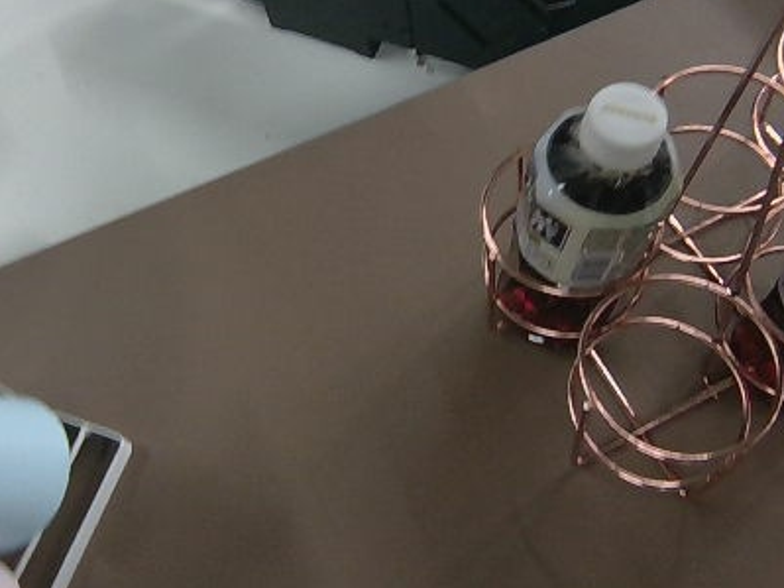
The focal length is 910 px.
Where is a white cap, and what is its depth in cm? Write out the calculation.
Pixel: (621, 130)
Edges: (603, 167), (643, 86)
Size in the image = √((643 - 603)² + (167 - 86)²) = 90 px
Physical size ≈ 3.7 cm
Distance = focal length · physical size / size in the image = 910 · 3.7 / 90 = 37.4 cm
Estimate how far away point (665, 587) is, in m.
0.464
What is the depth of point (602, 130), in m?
0.370
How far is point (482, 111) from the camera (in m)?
0.627
